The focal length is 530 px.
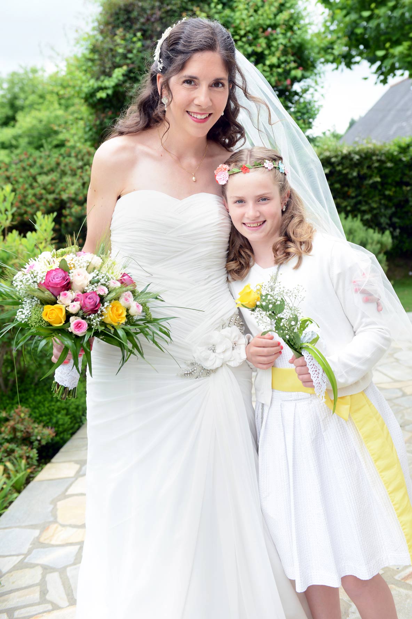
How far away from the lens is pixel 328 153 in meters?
10.9

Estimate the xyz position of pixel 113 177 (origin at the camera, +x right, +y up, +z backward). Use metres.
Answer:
(-0.43, 0.61, -2.47)

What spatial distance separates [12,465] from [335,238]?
3.53 meters

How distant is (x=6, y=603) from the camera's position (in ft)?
9.84

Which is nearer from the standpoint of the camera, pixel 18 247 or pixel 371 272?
pixel 371 272

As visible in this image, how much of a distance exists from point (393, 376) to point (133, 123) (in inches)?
190

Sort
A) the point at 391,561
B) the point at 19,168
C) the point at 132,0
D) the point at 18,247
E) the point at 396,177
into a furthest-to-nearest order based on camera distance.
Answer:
the point at 396,177 → the point at 132,0 → the point at 19,168 → the point at 18,247 → the point at 391,561

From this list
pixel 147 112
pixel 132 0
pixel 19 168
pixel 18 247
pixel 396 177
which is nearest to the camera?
pixel 147 112

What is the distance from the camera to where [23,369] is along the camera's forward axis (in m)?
5.84

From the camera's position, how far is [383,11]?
8.19 meters

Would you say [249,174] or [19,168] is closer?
[249,174]

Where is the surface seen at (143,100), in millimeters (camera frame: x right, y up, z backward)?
(-314, 1055, -2688)

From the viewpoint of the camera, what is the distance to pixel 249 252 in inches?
96.5

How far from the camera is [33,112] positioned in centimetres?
1686

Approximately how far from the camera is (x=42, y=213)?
686 centimetres

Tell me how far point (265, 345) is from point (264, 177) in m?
0.72

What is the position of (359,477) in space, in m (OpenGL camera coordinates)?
(0.62, -0.67, -2.13)

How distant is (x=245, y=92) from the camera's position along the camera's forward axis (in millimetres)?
2703

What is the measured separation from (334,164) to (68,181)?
6.13 metres

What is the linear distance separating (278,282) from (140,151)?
101cm

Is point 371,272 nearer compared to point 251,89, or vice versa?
point 371,272

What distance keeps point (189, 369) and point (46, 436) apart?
3.01 meters

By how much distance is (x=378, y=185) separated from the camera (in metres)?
11.1
